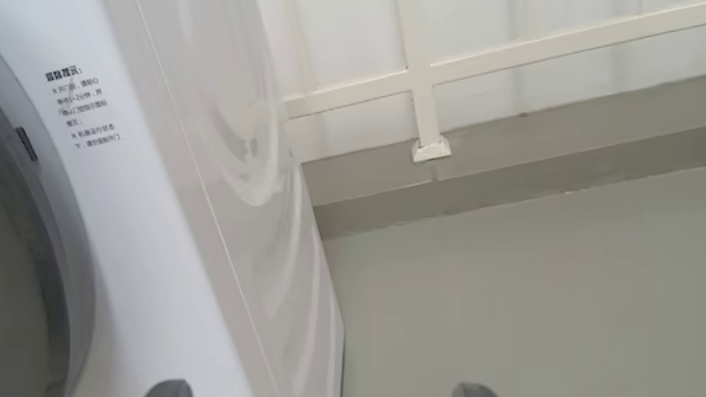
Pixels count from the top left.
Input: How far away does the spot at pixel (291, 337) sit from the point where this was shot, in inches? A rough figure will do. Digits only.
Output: 24
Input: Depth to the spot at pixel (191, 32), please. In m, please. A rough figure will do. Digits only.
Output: 0.51
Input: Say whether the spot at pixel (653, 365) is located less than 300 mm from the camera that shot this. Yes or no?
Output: No.
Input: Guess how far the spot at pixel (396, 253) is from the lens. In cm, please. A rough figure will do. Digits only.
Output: 117
